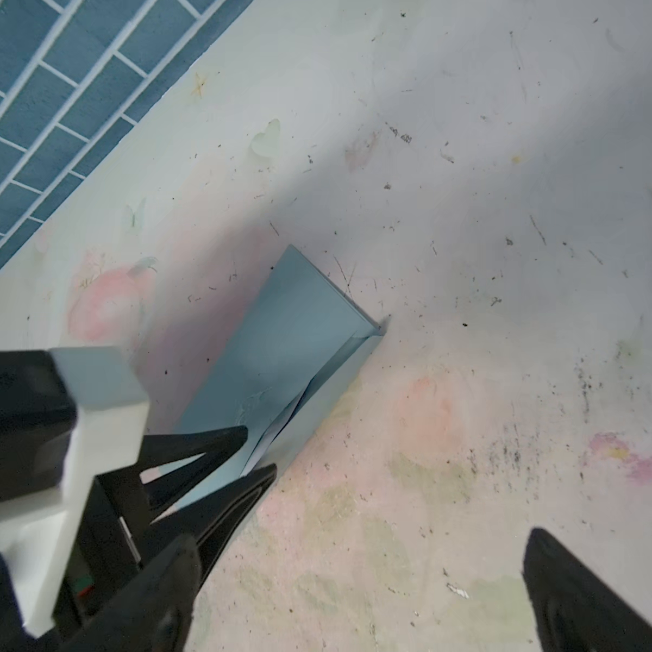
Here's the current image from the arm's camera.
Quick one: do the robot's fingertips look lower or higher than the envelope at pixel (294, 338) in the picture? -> lower
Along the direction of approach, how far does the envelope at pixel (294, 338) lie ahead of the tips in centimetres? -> 18.4
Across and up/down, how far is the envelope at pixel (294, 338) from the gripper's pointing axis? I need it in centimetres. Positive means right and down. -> (-4.2, 3.4)
